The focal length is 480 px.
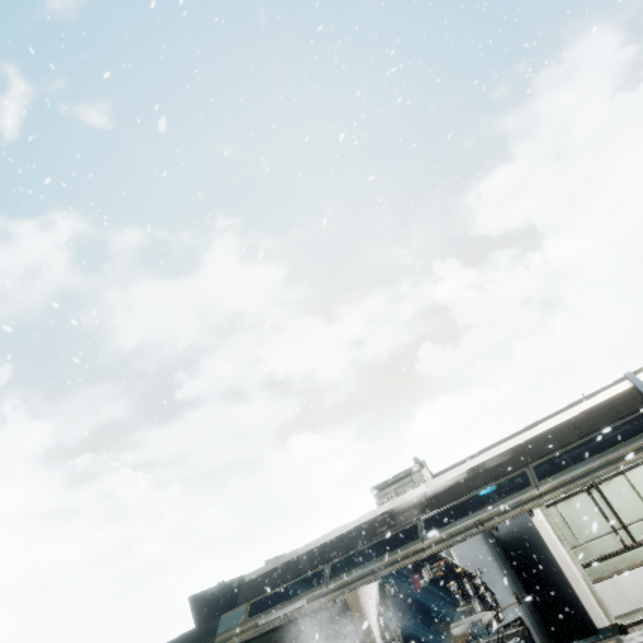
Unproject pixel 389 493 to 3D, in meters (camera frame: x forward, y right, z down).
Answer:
(20.52, 2.74, 7.03)

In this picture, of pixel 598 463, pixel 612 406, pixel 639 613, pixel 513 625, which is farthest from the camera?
pixel 513 625

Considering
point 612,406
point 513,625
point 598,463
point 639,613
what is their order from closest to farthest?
1. point 639,613
2. point 598,463
3. point 612,406
4. point 513,625

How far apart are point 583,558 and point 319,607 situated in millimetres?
7560

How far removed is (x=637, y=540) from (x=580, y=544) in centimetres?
119

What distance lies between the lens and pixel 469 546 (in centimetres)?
1299

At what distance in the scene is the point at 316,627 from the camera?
15004 millimetres

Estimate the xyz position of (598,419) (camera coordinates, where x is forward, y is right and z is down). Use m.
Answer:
(14.51, 7.93, 2.78)

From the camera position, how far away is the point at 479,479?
620 inches

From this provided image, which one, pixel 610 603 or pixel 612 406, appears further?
pixel 612 406

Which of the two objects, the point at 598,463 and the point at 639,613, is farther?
the point at 598,463

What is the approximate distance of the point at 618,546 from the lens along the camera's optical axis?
38.9ft

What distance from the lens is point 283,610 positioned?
1615cm

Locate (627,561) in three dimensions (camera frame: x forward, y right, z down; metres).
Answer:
(11.75, 6.93, 5.43)

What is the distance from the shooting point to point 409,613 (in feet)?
73.6

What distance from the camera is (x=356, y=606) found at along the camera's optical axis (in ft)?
46.8

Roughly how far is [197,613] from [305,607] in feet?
22.2

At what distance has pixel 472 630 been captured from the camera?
18676 millimetres

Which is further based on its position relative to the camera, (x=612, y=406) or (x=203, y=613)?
(x=203, y=613)

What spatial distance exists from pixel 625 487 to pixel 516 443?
425 centimetres

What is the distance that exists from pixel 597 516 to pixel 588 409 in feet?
12.7

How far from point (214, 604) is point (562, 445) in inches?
581

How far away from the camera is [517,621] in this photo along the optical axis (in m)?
17.5
